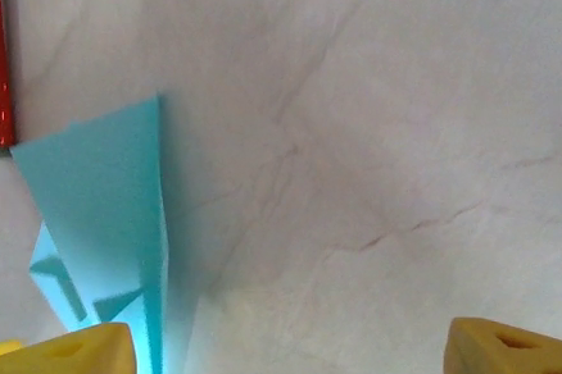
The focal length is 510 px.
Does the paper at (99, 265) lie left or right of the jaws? left
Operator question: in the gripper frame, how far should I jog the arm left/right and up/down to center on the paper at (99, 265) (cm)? left 9.4 centimetres; down 8.8 centimetres
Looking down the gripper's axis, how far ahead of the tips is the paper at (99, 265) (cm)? roughly 13.6 centimetres
